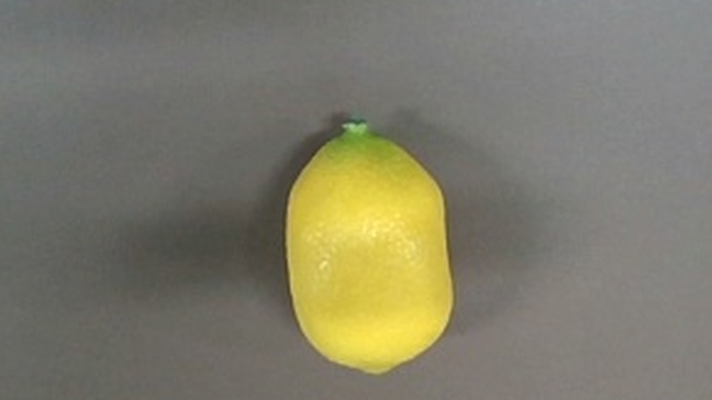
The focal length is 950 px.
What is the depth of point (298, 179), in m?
0.343
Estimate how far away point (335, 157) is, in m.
0.334
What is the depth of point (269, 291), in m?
0.377
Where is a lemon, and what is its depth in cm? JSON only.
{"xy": [366, 210], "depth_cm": 31.9}
